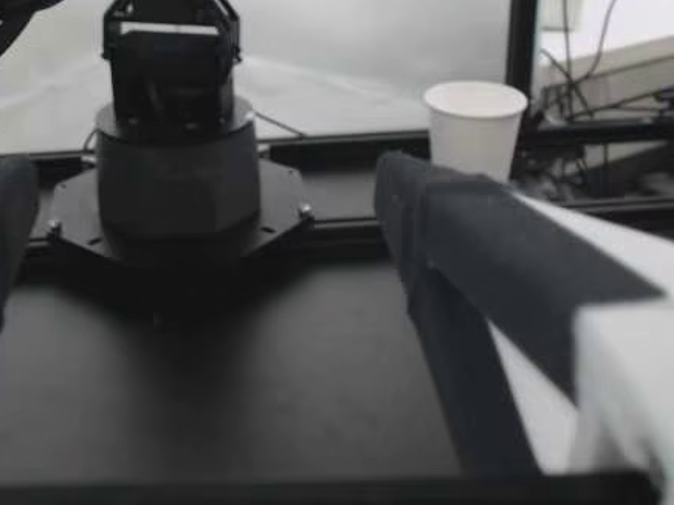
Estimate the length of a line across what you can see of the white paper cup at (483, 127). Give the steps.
Real size ≈ 6.7 cm
Endpoints: (428, 114), (516, 136)
Apparent size = √((516 − 428)² + (136 − 114)²) = 91 px
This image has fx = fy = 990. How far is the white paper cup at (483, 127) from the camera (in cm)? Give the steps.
Depth = focal length × real size / apparent size = 990 × 6.7 / 91 = 72.9 cm
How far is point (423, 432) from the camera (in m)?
0.525
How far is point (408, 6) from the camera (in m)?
0.935
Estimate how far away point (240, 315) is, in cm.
62.7
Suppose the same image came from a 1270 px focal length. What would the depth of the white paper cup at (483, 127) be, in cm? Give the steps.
Depth = focal length × real size / apparent size = 1270 × 6.7 / 91 = 93.5 cm
